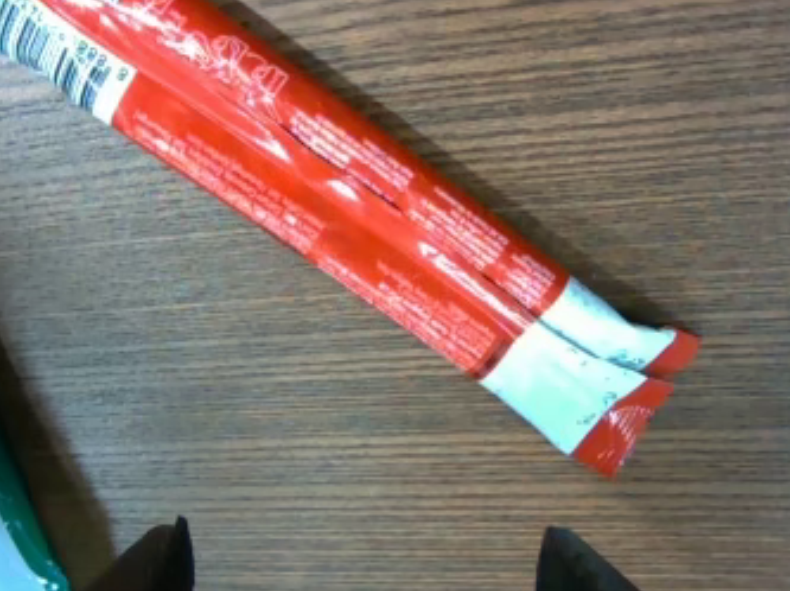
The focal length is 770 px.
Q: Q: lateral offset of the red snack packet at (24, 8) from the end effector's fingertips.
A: Left: 60 millimetres
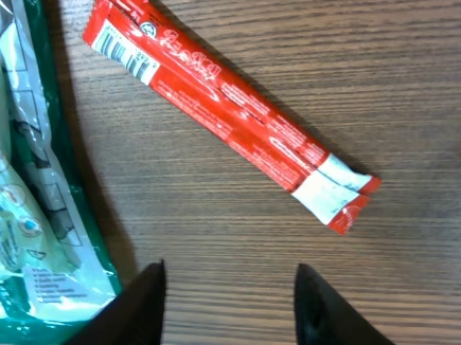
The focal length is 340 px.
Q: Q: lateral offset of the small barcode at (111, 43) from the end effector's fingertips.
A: Left: 53 millimetres
